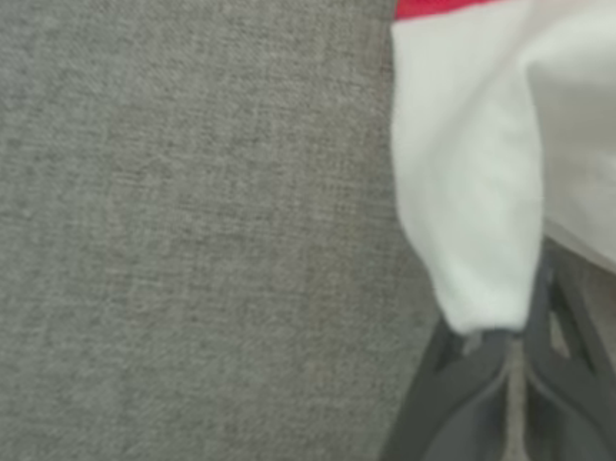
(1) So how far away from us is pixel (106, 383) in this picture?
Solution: 12.7 cm
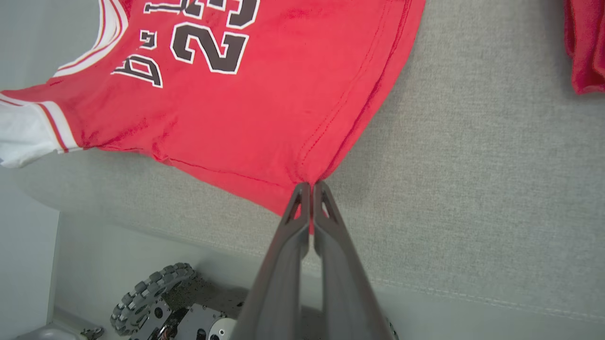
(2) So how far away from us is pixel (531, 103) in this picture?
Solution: 17.6 cm
